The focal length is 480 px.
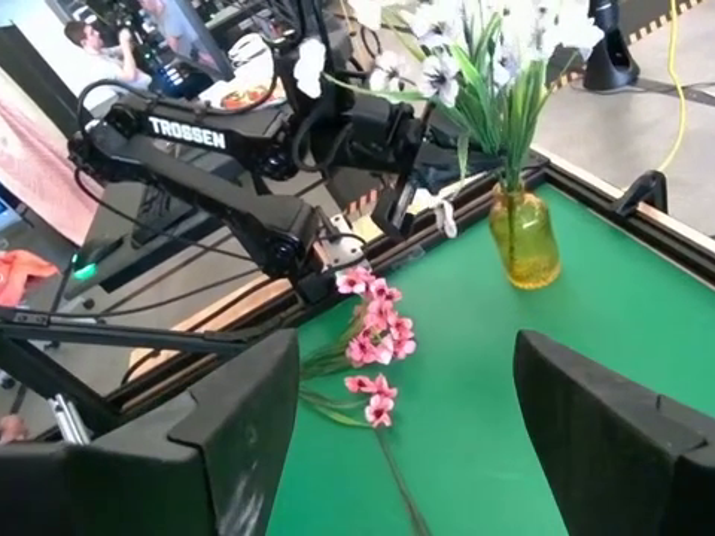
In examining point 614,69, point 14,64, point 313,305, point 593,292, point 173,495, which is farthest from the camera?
point 14,64

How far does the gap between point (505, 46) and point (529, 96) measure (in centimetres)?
4.9

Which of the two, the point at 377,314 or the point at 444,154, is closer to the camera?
the point at 444,154

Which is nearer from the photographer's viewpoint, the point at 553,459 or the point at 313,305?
the point at 553,459

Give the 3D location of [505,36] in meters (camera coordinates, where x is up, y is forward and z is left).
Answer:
(0.177, 0.367, -0.113)

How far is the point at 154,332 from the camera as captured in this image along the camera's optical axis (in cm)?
66.1

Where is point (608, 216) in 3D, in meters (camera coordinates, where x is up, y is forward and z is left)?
(0.063, 0.587, -0.309)

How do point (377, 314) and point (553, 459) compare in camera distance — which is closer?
point (553, 459)

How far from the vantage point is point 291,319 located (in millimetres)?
709

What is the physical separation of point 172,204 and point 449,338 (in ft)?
2.530

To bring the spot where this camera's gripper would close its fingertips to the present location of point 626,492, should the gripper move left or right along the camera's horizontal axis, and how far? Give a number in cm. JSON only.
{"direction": "right", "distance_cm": 2.5}

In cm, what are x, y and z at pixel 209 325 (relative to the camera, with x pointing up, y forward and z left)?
(-9.4, 78.9, 24.2)

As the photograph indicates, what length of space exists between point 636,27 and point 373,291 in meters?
3.014

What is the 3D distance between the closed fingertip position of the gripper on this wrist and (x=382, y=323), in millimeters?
457

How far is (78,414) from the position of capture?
2.188 feet

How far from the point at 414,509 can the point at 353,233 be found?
0.456 m

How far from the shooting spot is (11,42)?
4415 mm

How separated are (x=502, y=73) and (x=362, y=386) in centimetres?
35.4

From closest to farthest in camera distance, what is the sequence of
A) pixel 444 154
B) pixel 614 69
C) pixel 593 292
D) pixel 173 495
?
pixel 173 495 → pixel 444 154 → pixel 593 292 → pixel 614 69

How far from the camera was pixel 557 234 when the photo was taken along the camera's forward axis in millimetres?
614

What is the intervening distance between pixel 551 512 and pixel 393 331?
0.246 m

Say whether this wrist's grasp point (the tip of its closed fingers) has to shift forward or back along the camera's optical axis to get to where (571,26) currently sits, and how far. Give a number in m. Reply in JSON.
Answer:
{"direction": "forward", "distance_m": 0.257}

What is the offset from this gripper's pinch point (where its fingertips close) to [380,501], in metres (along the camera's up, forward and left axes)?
(-0.202, 0.346, -0.010)

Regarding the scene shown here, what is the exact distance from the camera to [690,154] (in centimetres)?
181.6

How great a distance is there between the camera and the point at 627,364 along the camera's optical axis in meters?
0.445

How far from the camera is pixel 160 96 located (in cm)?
57.5

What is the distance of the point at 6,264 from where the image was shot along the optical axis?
2.671m
